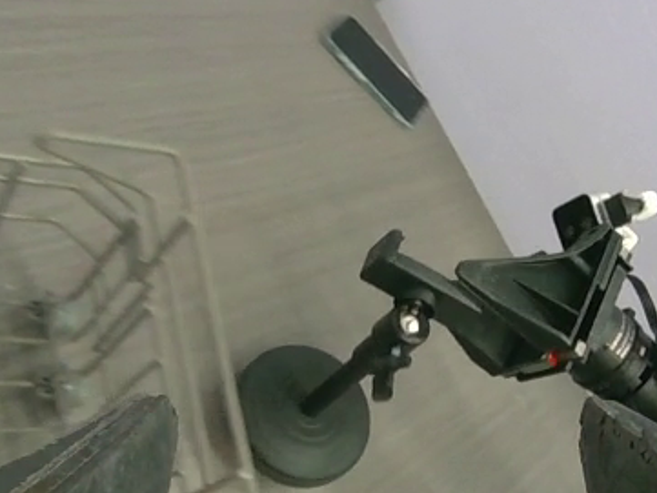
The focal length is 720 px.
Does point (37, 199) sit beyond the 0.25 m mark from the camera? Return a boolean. true
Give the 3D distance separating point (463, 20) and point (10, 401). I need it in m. approximately 0.703 m
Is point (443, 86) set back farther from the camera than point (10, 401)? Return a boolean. true
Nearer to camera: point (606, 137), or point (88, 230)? point (88, 230)
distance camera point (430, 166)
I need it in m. approximately 0.872 m
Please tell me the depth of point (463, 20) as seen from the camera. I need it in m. approximately 0.925 m
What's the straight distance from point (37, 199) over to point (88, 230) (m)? approximately 0.042 m
